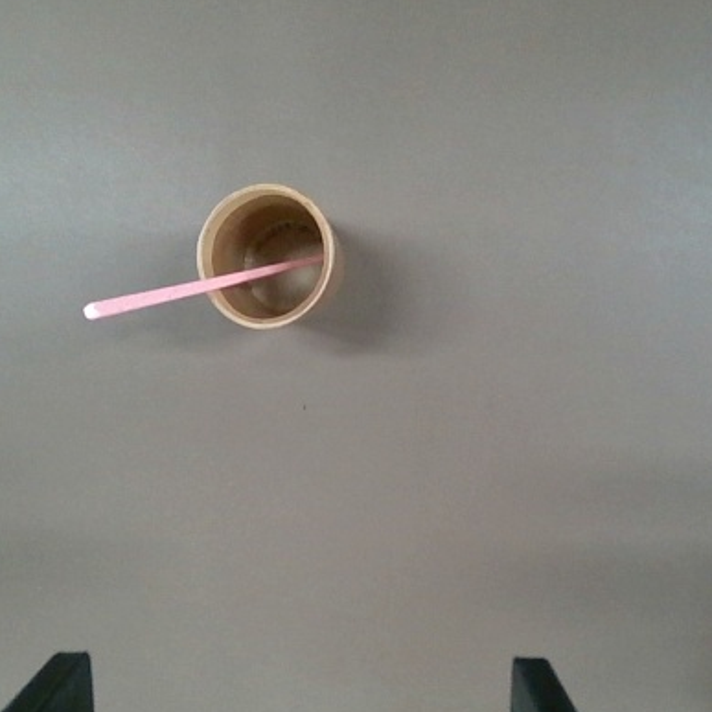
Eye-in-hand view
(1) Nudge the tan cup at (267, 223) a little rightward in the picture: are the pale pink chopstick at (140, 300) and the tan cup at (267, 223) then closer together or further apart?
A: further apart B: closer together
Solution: A: further apart
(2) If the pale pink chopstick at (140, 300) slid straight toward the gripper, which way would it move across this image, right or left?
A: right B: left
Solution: A: right
